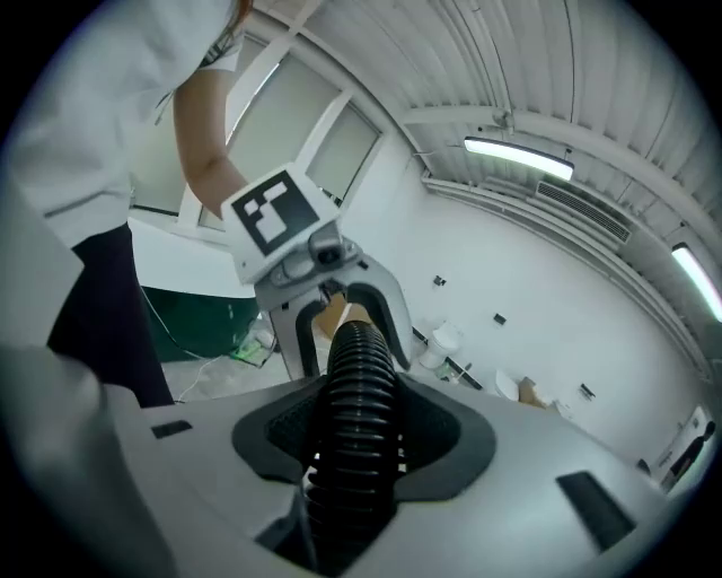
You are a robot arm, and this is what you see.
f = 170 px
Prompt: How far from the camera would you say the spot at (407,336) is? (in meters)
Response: 0.15

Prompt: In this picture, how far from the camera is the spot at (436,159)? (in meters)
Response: 2.32

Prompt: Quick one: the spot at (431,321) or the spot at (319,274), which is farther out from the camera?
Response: spot at (431,321)

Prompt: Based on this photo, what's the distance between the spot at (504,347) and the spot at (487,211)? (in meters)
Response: 2.16

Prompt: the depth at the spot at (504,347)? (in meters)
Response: 2.01

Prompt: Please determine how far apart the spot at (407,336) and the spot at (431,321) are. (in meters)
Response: 2.94

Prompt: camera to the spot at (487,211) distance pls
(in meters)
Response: 2.33

